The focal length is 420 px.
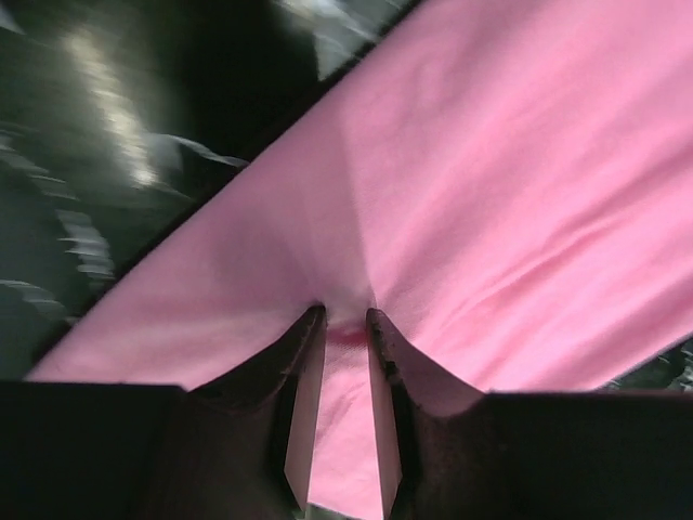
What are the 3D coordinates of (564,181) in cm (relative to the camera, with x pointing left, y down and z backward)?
(-7.0, -2.7, -13.6)

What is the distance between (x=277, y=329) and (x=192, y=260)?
38mm

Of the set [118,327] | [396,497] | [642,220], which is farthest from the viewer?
[642,220]

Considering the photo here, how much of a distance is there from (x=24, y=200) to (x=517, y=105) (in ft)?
0.431

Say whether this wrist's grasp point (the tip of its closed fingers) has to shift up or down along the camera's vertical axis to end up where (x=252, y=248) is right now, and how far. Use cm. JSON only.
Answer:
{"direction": "up", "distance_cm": 2.4}

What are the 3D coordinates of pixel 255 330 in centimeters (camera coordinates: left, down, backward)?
(3.1, 2.2, -14.1)

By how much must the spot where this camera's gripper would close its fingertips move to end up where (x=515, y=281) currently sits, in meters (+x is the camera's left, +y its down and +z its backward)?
(-0.064, -0.013, -0.007)

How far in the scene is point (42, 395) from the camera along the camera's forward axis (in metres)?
0.034

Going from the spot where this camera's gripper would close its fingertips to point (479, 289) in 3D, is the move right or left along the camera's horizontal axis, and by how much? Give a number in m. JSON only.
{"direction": "right", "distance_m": 0.050}

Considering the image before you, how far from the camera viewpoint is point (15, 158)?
97mm

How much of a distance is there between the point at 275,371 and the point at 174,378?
0.076m

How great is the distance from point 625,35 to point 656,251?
91mm

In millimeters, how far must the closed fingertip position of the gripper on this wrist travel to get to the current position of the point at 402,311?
21

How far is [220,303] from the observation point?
5.21 inches

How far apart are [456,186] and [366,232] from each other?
3.1 centimetres

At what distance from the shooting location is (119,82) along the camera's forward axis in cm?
9.3

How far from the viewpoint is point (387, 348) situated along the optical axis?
10.2 centimetres

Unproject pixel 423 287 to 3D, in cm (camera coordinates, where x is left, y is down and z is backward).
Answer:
(-2.6, 0.8, -14.6)

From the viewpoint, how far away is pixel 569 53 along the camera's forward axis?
113 mm

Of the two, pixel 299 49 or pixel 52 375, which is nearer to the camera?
pixel 299 49

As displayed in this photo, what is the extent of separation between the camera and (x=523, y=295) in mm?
162

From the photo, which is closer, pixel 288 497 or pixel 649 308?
pixel 288 497

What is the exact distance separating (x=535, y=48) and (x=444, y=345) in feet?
0.348

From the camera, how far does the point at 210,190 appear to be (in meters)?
0.114

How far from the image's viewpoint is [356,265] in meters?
0.135

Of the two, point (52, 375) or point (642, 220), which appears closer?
point (52, 375)

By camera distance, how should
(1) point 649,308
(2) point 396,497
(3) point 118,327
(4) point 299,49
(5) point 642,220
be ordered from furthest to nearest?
(1) point 649,308, (5) point 642,220, (3) point 118,327, (4) point 299,49, (2) point 396,497
